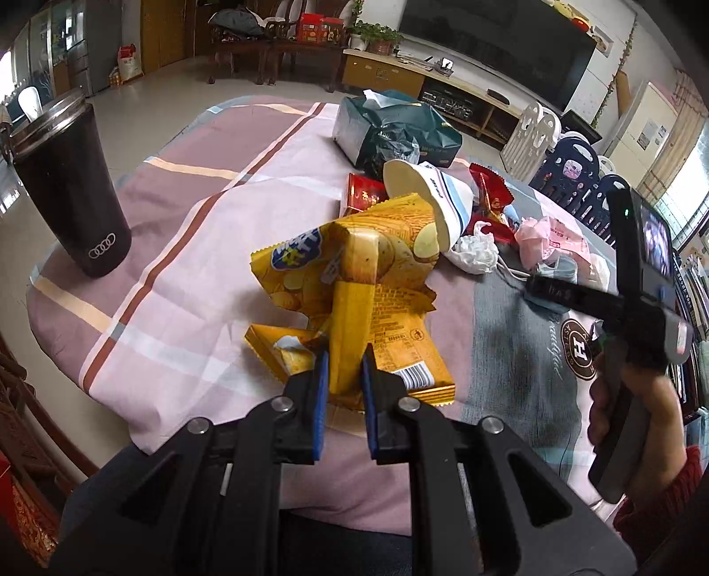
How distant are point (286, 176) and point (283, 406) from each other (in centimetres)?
25.6

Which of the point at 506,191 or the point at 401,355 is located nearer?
the point at 401,355

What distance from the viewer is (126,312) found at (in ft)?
0.522

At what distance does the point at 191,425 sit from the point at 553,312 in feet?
1.105

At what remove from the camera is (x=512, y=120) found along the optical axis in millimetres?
1601

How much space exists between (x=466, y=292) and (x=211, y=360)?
212 millimetres

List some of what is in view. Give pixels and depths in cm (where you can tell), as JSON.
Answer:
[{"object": "black tumbler", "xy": [71, 191]}, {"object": "crumpled yellow chip bag", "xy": [355, 284], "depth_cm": 11.2}, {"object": "dark green paper bag", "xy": [390, 129], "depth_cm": 24.9}]

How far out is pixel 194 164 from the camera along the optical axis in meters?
0.269

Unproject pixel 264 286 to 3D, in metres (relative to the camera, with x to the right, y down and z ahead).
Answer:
(-0.043, 0.001, 0.144)

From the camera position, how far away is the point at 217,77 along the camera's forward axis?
1.884 metres

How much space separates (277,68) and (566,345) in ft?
8.472

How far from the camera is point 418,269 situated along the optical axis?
0.137 m

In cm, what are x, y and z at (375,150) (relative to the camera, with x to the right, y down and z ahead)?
(3.4, -14.1, 26.1)

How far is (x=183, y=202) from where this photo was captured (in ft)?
0.755

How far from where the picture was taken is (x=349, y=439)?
145 mm

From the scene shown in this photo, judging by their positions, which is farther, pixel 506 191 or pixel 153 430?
pixel 506 191

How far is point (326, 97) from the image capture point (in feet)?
5.671

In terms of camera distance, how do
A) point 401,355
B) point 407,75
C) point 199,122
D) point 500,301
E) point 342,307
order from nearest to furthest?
point 342,307, point 401,355, point 500,301, point 199,122, point 407,75
